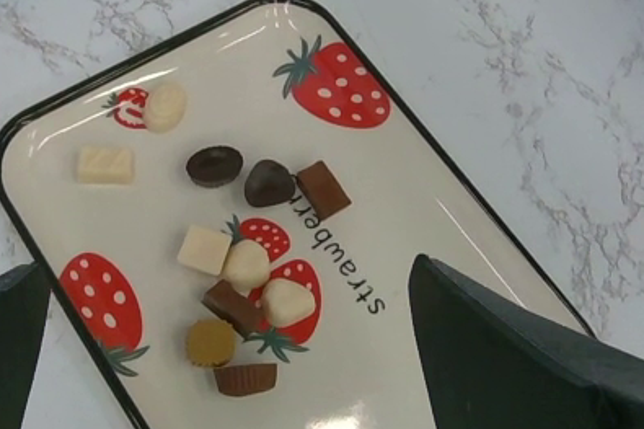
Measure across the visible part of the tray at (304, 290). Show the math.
Real span ≈ 26.6 cm
Opposite edges: (123, 403), (471, 188)
Span in pixels = √((471 - 123)² + (403 - 188)²) = 409 px
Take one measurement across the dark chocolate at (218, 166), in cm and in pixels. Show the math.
Real span ≈ 3.5 cm
Opposite edges: (186, 166), (242, 166)
Span in pixels = 242 - 186 = 56 px
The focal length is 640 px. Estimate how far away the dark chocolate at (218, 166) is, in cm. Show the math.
Distance = focal length · real span / span in pixels = 640 · 3.5 / 56 = 40.0 cm
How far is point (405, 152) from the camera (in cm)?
44.6
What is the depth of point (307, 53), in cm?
46.9
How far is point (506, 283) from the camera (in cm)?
42.0
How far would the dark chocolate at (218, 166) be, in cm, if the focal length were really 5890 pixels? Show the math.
Distance = focal length · real span / span in pixels = 5890 · 3.5 / 56 = 368.1 cm
